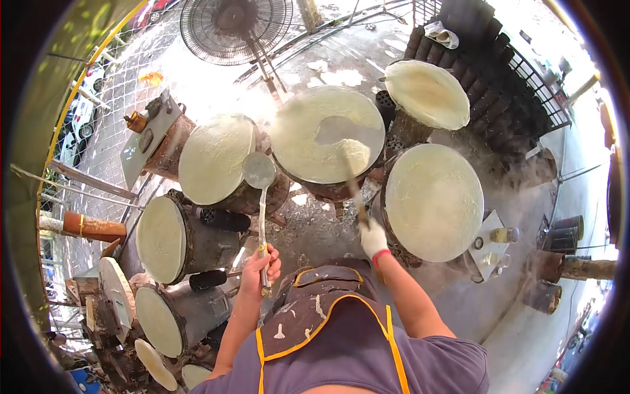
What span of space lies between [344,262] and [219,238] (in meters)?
0.635

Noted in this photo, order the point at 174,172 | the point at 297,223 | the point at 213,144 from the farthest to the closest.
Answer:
the point at 297,223 → the point at 174,172 → the point at 213,144

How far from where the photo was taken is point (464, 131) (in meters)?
1.430

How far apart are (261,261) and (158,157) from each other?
2.600ft

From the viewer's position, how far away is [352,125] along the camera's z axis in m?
0.654

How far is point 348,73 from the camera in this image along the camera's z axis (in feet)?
5.601

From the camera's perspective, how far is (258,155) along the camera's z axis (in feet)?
1.657

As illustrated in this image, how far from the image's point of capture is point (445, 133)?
1414 mm

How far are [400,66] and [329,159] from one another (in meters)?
0.542

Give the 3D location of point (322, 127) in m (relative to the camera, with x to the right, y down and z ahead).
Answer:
(0.021, -0.249, 0.661)

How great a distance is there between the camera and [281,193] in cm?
104.2

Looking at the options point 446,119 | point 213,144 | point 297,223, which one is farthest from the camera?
point 297,223

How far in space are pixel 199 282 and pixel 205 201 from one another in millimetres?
537

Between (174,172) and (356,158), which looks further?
(174,172)

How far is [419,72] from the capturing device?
64.0 cm

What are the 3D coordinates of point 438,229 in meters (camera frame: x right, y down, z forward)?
(0.390, 0.092, 0.555)

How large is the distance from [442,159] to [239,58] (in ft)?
8.986

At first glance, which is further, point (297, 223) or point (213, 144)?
point (297, 223)

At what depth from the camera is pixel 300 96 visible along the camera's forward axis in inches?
26.92

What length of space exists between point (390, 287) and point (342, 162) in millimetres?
394

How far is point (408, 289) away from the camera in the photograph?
1.292 ft

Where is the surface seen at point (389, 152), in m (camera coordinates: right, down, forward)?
(0.367, -0.238, 0.952)
